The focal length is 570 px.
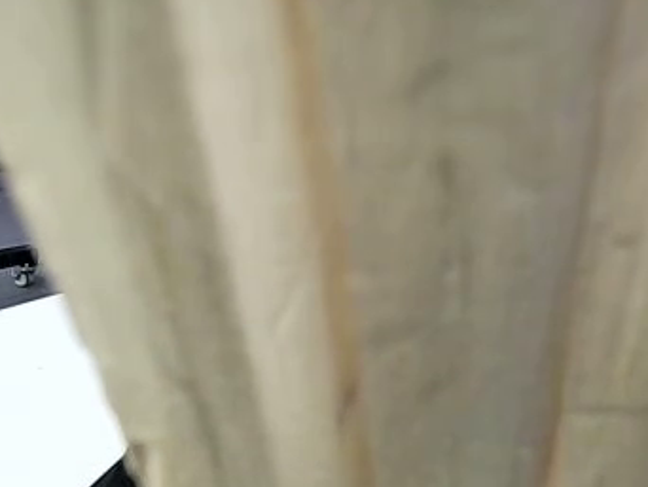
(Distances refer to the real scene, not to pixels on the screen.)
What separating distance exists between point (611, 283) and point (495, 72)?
0.067ft

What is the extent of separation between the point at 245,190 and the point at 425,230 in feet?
0.052

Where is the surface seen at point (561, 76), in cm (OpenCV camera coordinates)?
(1.9, -1.3, 4.6)

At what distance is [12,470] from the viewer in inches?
10.78

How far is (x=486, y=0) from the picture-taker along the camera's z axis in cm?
4.6

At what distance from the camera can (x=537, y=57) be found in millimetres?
46

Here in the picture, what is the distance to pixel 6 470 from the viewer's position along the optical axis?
27.3cm

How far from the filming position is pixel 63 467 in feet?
0.916

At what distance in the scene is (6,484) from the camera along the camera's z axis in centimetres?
26.6

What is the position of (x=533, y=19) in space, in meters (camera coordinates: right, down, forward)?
(0.016, -0.017, 0.045)

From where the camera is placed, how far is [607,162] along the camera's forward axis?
0.047 m

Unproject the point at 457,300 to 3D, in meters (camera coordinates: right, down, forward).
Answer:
(0.012, 0.005, 0.049)

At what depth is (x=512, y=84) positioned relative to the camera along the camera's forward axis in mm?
46

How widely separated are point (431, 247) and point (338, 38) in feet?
0.060

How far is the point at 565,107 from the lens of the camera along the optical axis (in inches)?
1.81
